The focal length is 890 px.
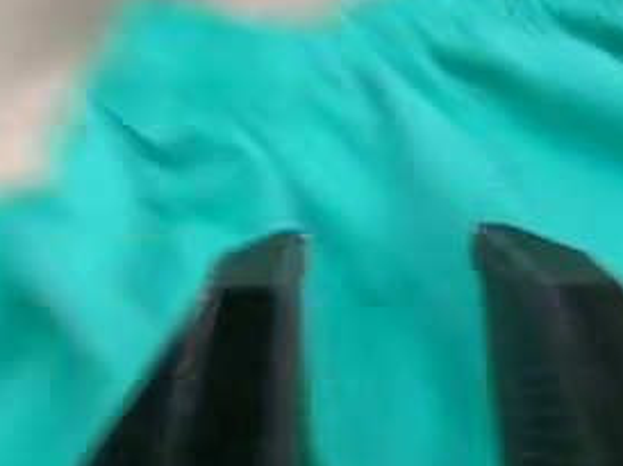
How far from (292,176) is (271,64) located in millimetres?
51

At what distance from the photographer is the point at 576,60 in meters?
0.206

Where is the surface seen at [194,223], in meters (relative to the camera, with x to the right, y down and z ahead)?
(-0.027, -0.002, 0.210)

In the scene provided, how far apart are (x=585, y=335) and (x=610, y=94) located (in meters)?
0.132

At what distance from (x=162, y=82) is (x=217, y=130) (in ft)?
0.122

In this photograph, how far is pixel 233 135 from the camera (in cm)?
22.6

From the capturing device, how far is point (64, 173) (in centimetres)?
22.9

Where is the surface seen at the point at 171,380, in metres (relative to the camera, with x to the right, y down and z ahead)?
(-0.011, 0.012, 0.072)

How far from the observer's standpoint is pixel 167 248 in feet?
0.652

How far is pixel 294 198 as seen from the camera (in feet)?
0.671

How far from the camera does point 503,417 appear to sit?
3.44 inches

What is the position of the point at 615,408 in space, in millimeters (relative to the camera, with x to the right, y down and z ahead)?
(23, 13, 66)

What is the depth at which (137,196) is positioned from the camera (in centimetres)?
22.3

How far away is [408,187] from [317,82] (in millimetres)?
56

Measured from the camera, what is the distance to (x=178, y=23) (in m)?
0.275

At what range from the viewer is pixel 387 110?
0.215m
